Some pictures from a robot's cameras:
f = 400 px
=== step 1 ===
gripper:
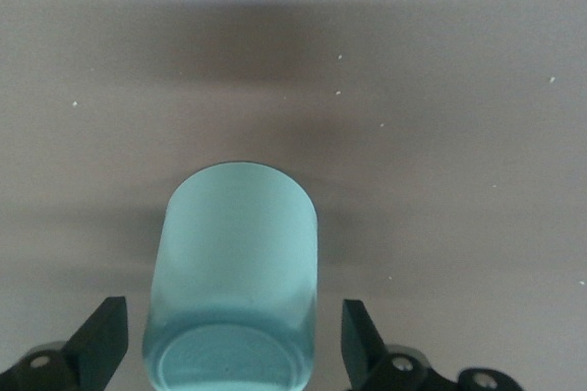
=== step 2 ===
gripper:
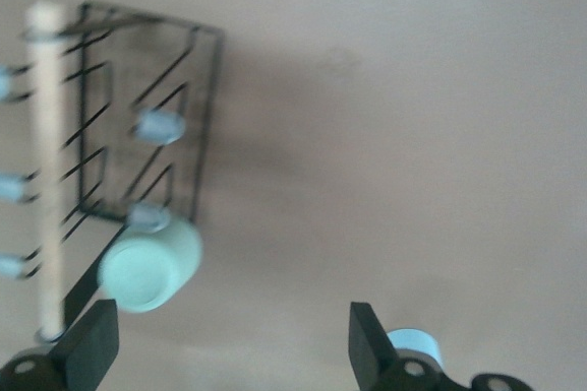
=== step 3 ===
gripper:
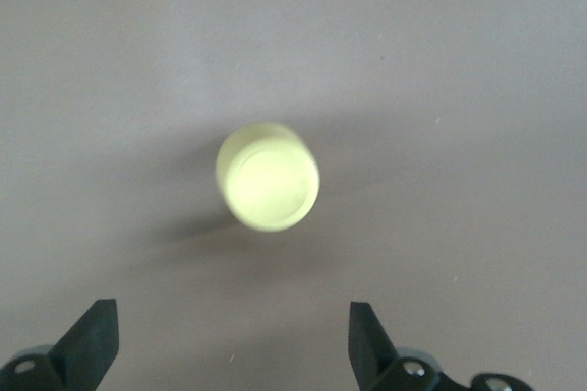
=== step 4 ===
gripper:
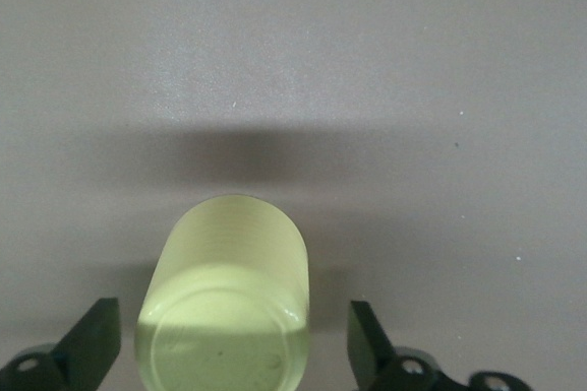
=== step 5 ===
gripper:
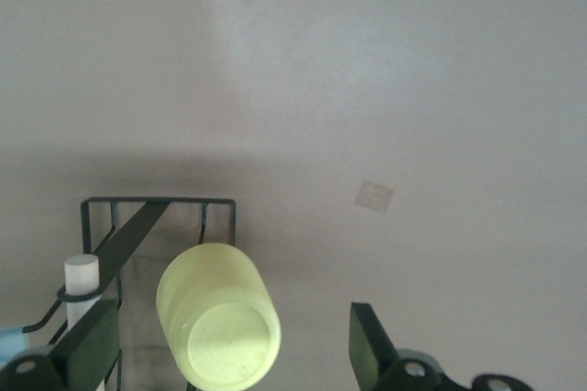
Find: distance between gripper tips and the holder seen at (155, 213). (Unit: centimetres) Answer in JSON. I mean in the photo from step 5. {"result_cm": 15.9}
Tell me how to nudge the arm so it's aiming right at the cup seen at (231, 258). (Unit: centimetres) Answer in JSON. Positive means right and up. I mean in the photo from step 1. {"right_cm": -0.1, "up_cm": 3.2}
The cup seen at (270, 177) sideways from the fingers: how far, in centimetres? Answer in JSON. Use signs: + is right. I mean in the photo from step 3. {"right_cm": 1.6}
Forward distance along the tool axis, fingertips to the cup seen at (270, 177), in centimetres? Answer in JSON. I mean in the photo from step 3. {"result_cm": 7.9}
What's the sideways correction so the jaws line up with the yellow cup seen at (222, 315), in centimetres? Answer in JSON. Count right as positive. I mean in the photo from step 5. {"right_cm": -1.0}
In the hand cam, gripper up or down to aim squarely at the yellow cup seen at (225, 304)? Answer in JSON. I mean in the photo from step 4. {"result": "up"}
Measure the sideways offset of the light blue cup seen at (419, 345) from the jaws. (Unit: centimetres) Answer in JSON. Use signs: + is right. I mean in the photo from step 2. {"right_cm": 19.8}
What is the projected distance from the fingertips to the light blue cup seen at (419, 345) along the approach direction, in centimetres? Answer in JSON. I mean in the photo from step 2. {"result_cm": 27.8}
